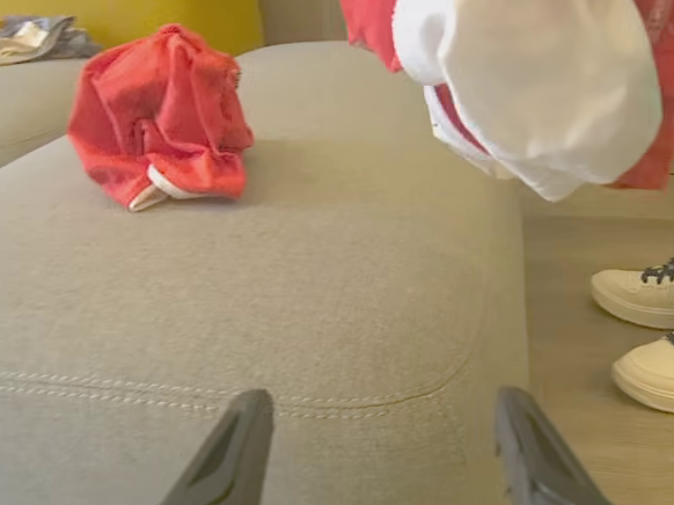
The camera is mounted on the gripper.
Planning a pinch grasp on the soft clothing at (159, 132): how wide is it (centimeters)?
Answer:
12.4 centimeters
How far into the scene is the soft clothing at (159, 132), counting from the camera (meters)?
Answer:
0.397 meters
